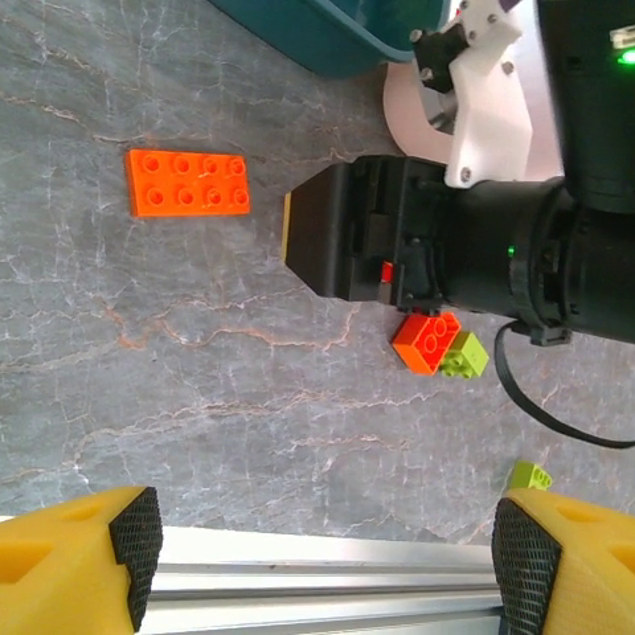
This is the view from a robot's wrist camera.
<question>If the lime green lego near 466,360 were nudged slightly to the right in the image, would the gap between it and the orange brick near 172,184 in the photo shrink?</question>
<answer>no</answer>
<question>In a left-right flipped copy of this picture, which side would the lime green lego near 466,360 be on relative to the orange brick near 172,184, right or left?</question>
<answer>left</answer>
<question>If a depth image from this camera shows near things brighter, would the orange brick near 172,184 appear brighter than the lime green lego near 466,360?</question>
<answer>yes</answer>
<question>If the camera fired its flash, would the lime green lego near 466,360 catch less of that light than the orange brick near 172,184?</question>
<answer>yes</answer>
